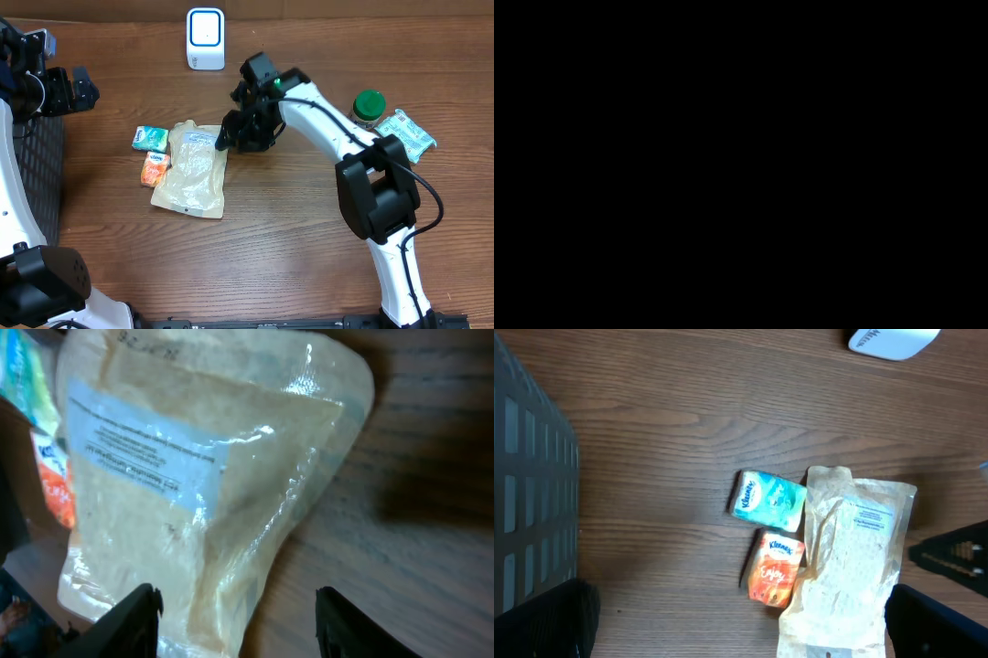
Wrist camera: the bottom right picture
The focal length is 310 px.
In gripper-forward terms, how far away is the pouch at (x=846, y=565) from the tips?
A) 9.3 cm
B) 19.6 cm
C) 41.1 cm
B
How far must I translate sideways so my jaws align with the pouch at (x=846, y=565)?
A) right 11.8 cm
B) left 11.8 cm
A
